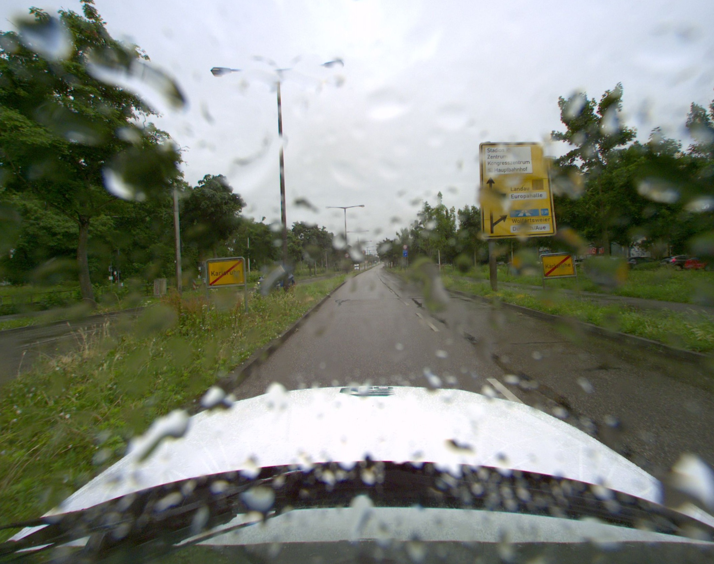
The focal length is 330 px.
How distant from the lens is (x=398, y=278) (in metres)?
46.7

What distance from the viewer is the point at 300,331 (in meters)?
7.83

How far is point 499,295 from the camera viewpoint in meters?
12.8

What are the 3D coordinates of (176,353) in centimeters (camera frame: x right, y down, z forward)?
(-261, 101, 486)

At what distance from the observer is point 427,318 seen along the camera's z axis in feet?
31.1

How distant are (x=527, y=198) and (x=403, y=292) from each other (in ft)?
109

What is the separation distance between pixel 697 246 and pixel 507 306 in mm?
39660

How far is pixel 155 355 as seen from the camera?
472 centimetres

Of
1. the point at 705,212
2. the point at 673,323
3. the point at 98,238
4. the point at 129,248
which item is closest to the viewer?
the point at 673,323

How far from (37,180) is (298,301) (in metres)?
11.8

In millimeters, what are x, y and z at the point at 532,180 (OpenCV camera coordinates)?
(7713, -4409, 14021)

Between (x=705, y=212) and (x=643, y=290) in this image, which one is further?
(x=705, y=212)

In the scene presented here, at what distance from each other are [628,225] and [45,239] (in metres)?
46.1

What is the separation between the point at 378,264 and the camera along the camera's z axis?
1851 inches

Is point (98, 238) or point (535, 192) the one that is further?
point (98, 238)

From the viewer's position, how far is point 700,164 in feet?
49.2

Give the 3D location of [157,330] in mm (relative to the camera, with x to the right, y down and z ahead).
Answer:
(-3813, 905, 6386)

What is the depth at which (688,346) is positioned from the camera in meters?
5.12

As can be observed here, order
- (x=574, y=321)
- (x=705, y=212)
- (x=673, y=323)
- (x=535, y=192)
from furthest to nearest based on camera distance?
1. (x=705, y=212)
2. (x=535, y=192)
3. (x=574, y=321)
4. (x=673, y=323)

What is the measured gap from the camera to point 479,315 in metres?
9.67

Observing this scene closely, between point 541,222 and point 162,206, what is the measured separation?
4462 cm

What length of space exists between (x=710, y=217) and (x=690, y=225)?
937 inches
